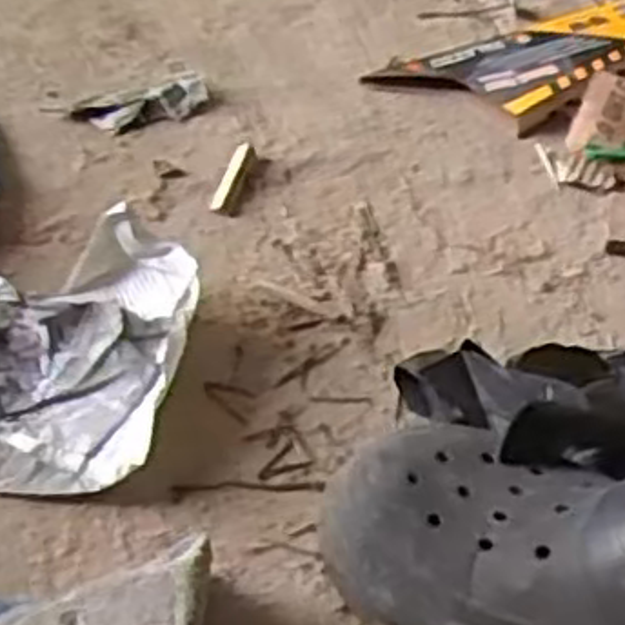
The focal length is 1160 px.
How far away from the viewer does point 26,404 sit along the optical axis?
645mm

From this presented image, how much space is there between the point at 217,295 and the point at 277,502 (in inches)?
5.79

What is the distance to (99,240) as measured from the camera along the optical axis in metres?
0.689

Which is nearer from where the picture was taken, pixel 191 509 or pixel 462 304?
pixel 191 509

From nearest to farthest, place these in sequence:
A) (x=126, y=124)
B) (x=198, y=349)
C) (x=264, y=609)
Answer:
(x=264, y=609) → (x=198, y=349) → (x=126, y=124)

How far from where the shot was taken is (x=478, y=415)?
610 mm

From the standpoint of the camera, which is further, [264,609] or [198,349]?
[198,349]

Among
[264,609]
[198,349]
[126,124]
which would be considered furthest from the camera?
[126,124]

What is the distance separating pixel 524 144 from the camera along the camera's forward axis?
797 millimetres

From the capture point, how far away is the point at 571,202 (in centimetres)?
77.5

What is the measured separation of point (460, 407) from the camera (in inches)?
24.03

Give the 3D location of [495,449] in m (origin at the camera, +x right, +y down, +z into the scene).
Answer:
(0.089, 0.067, 0.563)

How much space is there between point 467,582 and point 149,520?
7.26 inches

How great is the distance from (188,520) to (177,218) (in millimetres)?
215

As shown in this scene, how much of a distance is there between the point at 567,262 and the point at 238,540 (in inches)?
11.21

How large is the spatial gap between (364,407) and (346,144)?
0.216 meters

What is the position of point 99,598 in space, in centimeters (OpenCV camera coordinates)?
(-9.4, 12.6, 51.6)

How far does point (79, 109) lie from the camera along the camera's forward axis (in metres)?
0.797

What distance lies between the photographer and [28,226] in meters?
0.739

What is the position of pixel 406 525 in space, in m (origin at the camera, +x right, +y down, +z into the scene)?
(0.043, 0.097, 0.525)

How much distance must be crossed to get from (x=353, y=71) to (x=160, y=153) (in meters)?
0.161

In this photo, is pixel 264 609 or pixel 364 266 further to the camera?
pixel 364 266

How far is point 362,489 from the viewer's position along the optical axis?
0.542 metres
